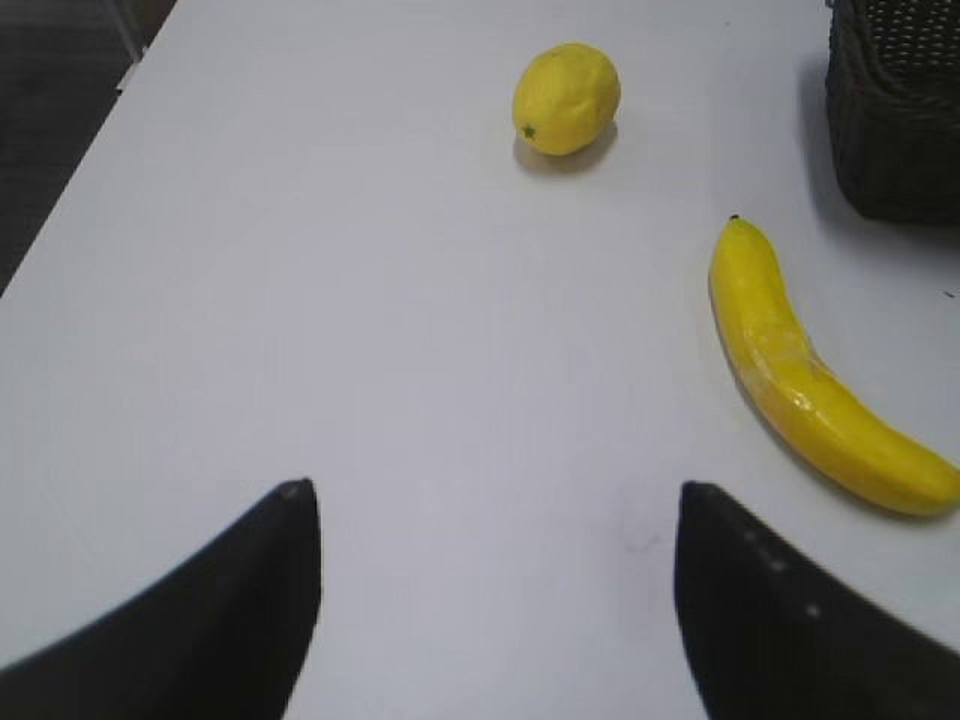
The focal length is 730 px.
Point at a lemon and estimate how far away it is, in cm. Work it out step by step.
Position in the image: (566, 98)
Opposite edges: (523, 142), (608, 57)
Size in the image = √((608 - 523)² + (142 - 57)²) = 120 px
Physical size ≈ 7.3 cm
Depth = focal length · physical size / size in the image = 730 · 7.3 / 120 = 44.4 cm
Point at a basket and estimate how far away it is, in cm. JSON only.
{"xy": [900, 105], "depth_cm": 39.8}
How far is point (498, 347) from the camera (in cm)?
43.5
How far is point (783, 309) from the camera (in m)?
0.405
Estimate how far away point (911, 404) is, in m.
0.411
